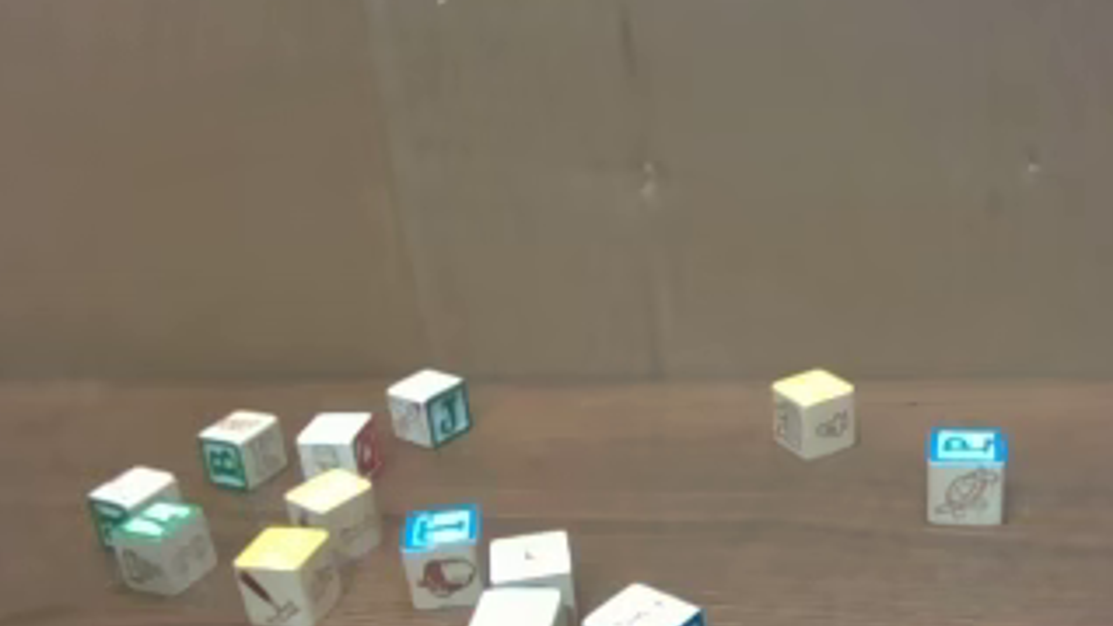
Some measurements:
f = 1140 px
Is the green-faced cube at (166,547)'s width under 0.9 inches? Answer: no
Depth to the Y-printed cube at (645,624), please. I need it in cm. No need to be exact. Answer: Roughly 39 centimeters from the viewpoint.
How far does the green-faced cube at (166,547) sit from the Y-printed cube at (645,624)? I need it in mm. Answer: Roughly 230 millimeters in a straight line.
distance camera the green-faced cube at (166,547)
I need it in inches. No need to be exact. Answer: Approximately 20 inches.
